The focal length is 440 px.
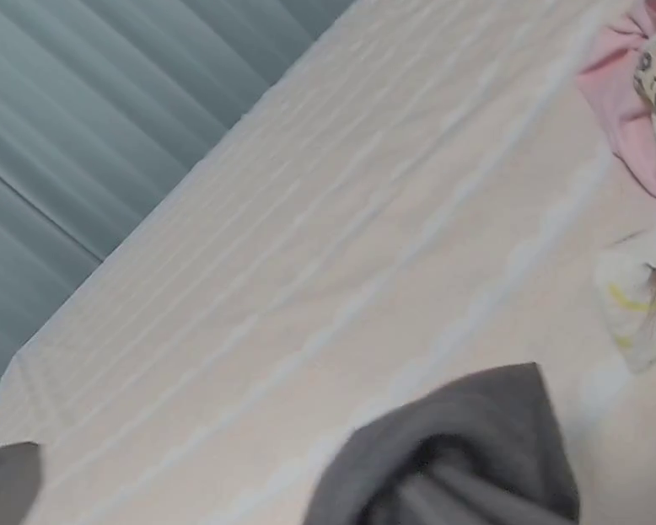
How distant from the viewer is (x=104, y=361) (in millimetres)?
522

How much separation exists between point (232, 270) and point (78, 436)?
0.259 metres

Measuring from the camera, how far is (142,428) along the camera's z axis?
0.355 metres

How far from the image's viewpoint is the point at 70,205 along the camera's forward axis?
3.906 feet

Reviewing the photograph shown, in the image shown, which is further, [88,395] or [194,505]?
[88,395]

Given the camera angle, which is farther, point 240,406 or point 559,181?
point 240,406

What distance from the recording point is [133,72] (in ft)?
3.657

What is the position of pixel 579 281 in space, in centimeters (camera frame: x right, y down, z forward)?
(11.9, 1.0, 20.3)

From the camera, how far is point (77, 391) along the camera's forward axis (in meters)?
0.513

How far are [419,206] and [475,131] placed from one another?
0.242 ft

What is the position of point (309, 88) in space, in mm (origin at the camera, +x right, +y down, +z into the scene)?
(-21, -298, 728)

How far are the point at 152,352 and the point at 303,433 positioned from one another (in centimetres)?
26.5

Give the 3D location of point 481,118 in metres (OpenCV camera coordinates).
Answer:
(0.122, -0.107, 0.333)

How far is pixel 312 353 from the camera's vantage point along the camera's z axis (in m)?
0.292

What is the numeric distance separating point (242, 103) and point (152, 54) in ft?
1.028

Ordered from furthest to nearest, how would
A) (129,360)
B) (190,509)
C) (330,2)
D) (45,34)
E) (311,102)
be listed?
(330,2)
(45,34)
(311,102)
(129,360)
(190,509)

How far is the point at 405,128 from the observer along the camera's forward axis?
0.406 metres

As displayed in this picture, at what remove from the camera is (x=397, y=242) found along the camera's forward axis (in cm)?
31.1

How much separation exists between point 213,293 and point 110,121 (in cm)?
97.7

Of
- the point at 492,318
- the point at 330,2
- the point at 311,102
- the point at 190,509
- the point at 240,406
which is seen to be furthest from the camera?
the point at 330,2

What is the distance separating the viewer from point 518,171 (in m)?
0.274

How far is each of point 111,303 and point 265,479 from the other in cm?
55.6

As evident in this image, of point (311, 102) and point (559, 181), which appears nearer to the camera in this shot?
point (559, 181)
